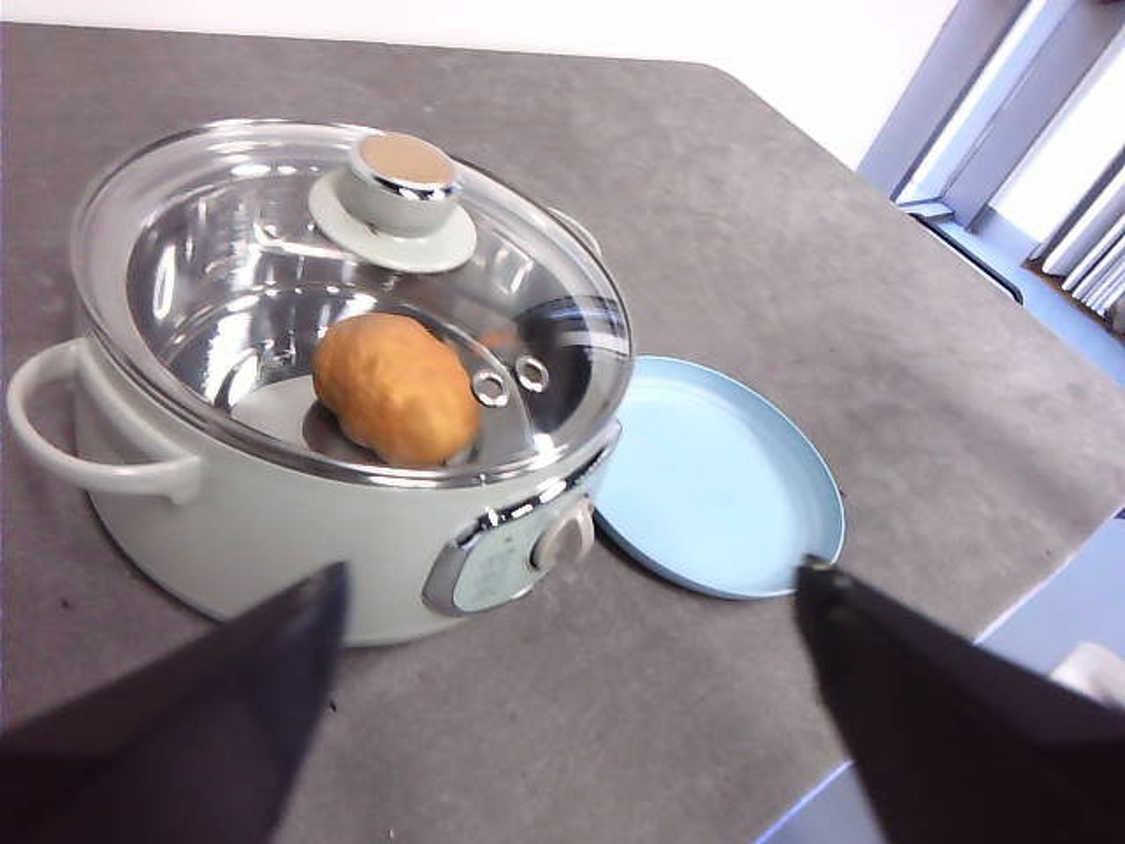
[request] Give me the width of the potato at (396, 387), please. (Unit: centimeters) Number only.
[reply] 6.4
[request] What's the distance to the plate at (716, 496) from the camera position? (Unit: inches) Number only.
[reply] 20.7
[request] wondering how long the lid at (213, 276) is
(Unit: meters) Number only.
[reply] 0.235
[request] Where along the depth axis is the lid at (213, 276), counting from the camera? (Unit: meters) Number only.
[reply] 0.384
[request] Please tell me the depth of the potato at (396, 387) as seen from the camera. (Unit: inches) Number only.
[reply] 14.2
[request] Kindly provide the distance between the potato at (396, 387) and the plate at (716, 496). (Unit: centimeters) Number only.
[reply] 24.8
